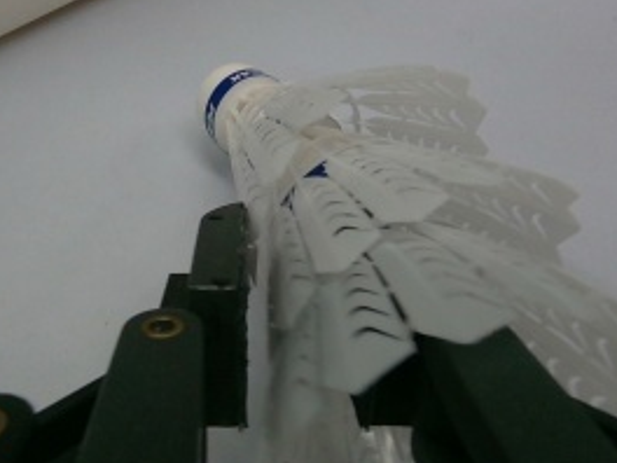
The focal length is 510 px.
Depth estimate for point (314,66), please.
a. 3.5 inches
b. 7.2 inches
b.

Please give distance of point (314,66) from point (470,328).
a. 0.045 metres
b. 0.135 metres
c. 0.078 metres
b.

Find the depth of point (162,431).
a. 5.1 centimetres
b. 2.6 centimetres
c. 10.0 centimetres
a.

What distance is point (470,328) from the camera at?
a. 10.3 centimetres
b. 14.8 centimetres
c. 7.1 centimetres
c.

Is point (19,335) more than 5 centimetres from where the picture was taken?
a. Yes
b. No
a.

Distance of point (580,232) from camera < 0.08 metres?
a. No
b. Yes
a.

